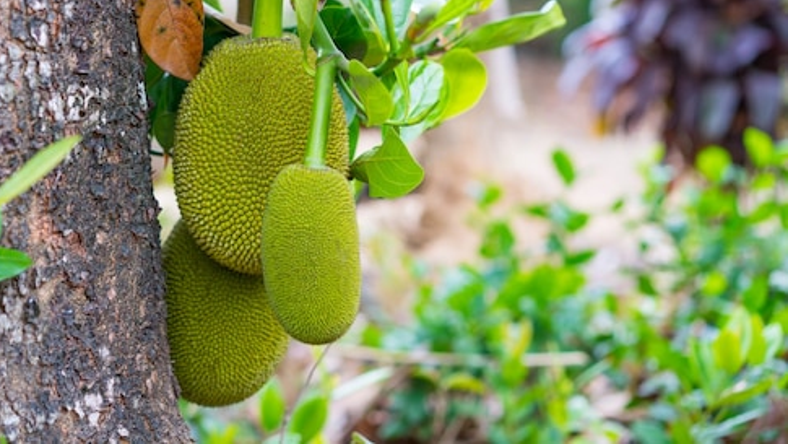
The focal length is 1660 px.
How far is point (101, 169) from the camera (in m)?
1.344
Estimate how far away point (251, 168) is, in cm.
138.1
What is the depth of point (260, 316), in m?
1.473
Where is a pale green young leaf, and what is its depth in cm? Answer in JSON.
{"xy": [514, 28], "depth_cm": 148.8}
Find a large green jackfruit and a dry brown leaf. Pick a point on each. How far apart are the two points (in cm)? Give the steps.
Large green jackfruit: pixel (244, 142), depth ≈ 138.1 cm
Dry brown leaf: pixel (168, 10), depth ≈ 141.2 cm
Offset in the image plane ≈ 13.0 cm
Depth offset = 141.2 - 138.1 = 3.1 cm
Total distance = sqrt(offset in the image plane^2 + depth offset^2) = sqrt(13.0^2 + 3.1^2) = 13.4 cm
